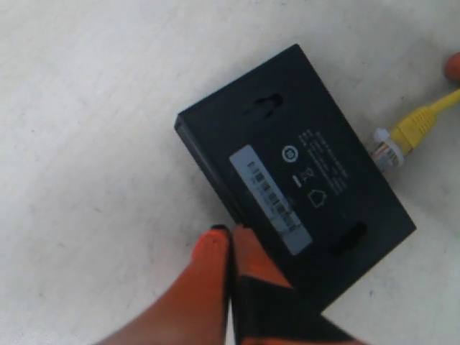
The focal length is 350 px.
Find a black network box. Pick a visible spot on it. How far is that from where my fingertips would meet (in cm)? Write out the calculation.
Where the fingertips would meet: at (233, 251), depth ≈ 12.0 cm
Black network box: at (295, 173), depth ≈ 11.8 cm
Forward = object depth − fingertip depth = 11.8 − 12.0 = -0.2 cm
Right of the fingertips ≈ 2.0 cm
Down from the fingertips ≈ -2.6 cm
Straight-line distance = √(forward² + right² + down²) = √((-0.2)² + 2.0² + (-2.6)²) = 3.3 cm
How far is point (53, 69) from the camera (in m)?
0.129
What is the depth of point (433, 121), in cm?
15.3
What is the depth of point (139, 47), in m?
0.136
